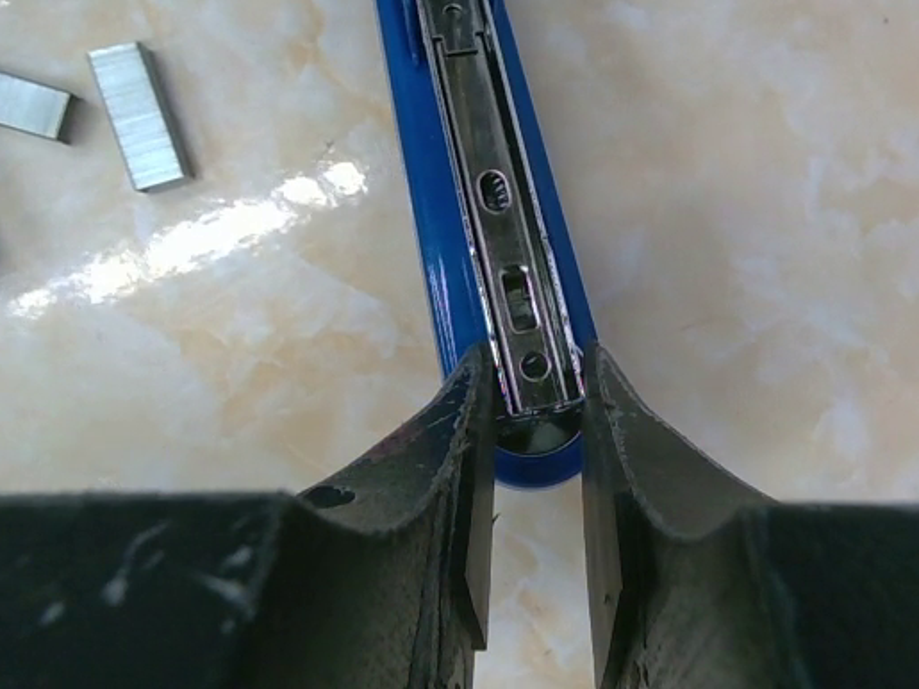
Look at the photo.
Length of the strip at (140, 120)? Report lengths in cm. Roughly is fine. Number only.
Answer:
4
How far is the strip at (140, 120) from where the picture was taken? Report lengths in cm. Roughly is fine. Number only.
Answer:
17
